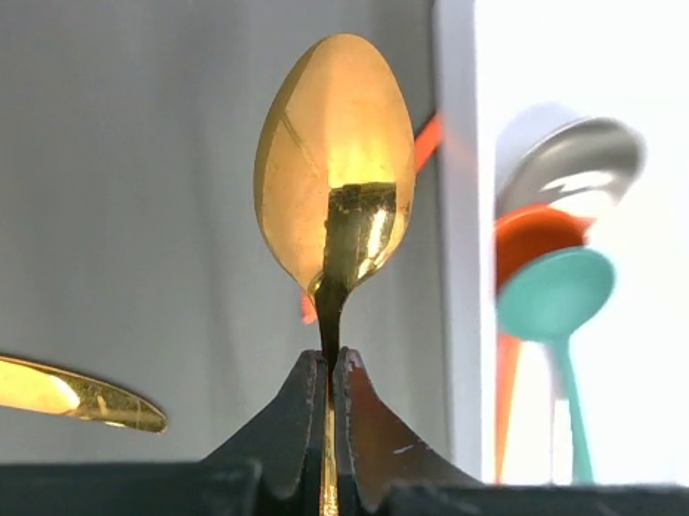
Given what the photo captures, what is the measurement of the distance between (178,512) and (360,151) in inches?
3.91

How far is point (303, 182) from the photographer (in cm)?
12.2

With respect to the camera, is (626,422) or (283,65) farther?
(626,422)

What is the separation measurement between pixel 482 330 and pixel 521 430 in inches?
2.92

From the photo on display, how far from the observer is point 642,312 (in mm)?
223

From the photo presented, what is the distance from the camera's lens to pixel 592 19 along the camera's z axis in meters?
0.184

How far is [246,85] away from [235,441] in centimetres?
12.5

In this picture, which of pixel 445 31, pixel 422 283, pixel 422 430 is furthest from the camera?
pixel 422 430

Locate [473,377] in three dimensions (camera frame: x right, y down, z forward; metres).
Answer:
(0.044, 0.041, 0.197)

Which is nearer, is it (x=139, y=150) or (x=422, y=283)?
(x=139, y=150)

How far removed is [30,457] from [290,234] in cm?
15.9

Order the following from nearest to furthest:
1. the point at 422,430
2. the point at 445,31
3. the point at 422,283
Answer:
the point at 445,31 < the point at 422,283 < the point at 422,430

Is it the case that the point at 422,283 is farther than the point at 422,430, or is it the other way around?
the point at 422,430

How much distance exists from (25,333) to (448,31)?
169mm

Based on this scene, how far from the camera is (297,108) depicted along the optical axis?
4.87 inches

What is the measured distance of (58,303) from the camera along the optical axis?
0.193 metres

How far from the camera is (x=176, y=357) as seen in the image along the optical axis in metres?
0.206

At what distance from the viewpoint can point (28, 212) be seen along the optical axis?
18.2 centimetres

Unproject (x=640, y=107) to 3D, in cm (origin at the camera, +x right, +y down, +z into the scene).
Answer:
(9.8, -5.0, 19.6)

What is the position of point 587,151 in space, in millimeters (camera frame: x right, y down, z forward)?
(71, -31, 172)

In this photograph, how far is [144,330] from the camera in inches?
7.90

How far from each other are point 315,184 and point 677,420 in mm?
209

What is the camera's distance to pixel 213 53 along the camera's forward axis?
17.7 centimetres
